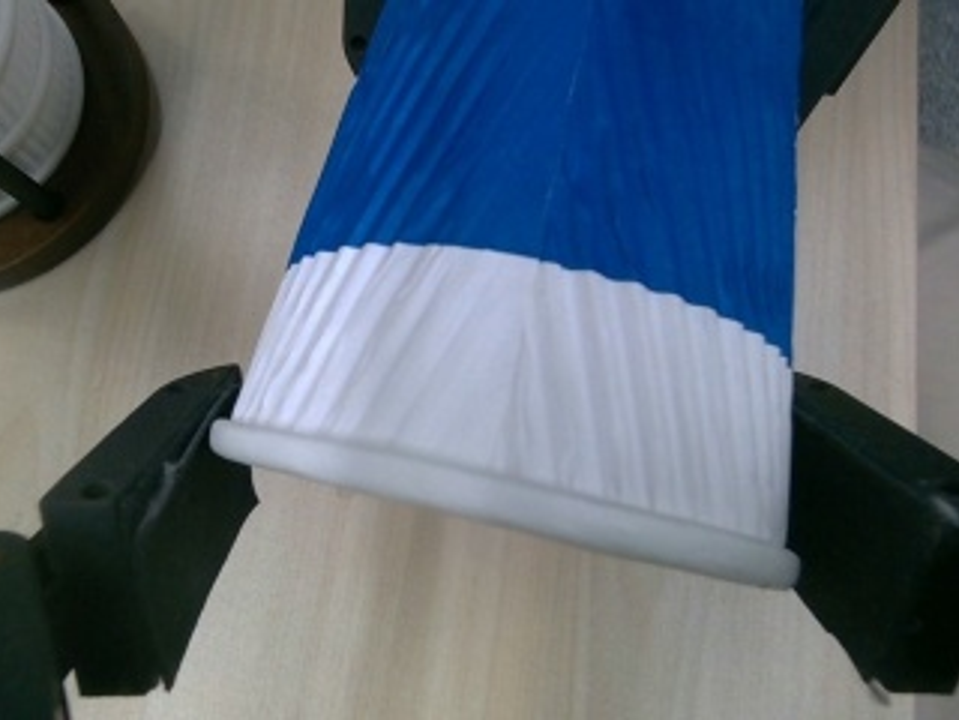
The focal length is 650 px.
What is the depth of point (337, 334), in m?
0.074
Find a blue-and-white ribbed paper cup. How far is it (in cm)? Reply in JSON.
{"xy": [519, 370], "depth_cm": 6.6}
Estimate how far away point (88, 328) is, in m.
0.176
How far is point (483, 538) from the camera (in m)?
0.167
